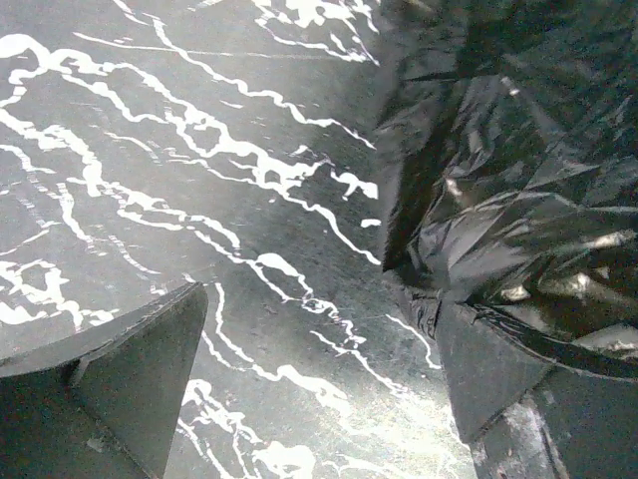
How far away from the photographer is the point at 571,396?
0.225 ft

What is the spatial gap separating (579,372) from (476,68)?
0.673ft

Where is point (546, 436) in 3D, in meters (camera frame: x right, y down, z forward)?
(0.045, 0.038, 0.076)

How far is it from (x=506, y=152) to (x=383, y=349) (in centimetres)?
13.7

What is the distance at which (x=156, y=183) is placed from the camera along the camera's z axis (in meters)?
0.256

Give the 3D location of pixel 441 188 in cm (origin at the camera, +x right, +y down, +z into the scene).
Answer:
(6.9, -3.1, 22.2)

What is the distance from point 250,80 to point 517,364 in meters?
0.225

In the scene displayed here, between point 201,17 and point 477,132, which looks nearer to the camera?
point 477,132

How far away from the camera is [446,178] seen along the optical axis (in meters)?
0.222

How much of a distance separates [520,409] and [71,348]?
0.328 feet

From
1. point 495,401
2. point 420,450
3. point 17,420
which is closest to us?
point 17,420

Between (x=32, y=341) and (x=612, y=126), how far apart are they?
1.281 ft

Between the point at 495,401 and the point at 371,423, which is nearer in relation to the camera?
the point at 495,401

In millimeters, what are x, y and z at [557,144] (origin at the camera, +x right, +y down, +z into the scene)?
(130, -54, 211)

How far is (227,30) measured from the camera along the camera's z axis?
0.246 meters

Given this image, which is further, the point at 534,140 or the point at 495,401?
the point at 534,140

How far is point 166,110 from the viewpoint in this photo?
253 millimetres

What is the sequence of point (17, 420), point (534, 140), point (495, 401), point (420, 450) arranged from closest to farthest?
point (17, 420), point (495, 401), point (534, 140), point (420, 450)

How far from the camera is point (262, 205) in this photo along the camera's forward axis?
0.248m

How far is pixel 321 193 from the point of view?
9.59 inches

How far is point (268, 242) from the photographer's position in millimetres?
249

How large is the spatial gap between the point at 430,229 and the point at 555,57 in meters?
0.120

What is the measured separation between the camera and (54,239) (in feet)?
0.872
